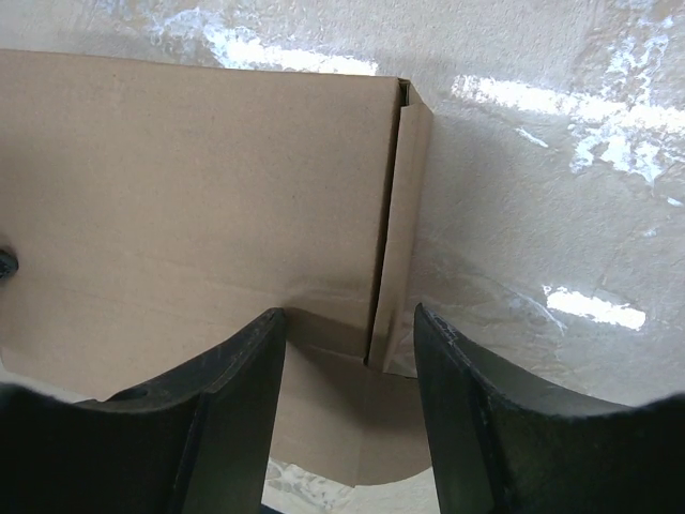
the paper box at pixel (193, 193) lateral offset from the jaws: Left 5.3 centimetres.
the paper box at pixel (193, 193) approach depth from the fingertips: 3.0 centimetres.
